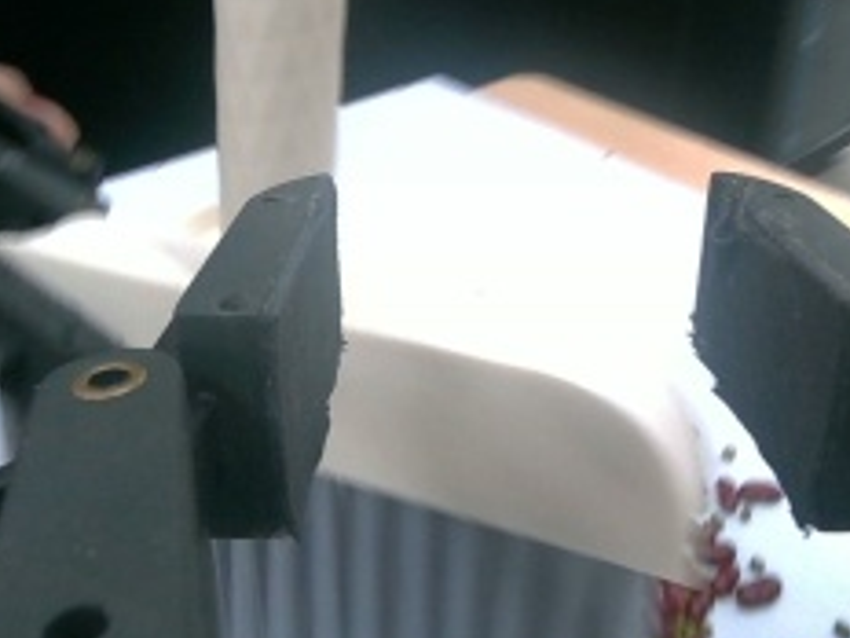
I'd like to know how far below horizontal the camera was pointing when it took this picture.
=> 37 degrees
